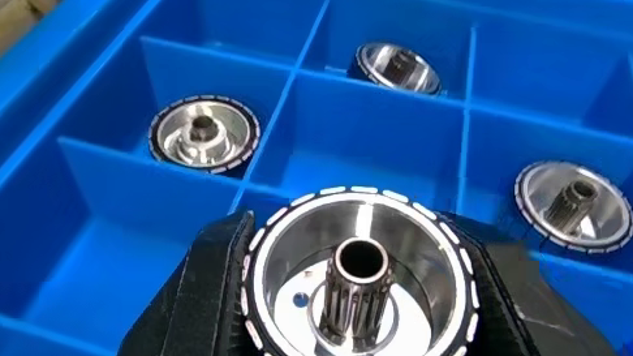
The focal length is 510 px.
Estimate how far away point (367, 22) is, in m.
0.185
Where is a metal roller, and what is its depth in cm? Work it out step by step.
Pixel: (360, 295)
Endpoints: (244, 311), (476, 311)
Apparent span = 476 − 244 = 232 px
Real span ≈ 3.3 cm
Depth = focal length × real span ÷ apparent span = 510 × 3.3 ÷ 232 = 7.3 cm
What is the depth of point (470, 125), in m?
0.154
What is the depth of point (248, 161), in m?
0.154
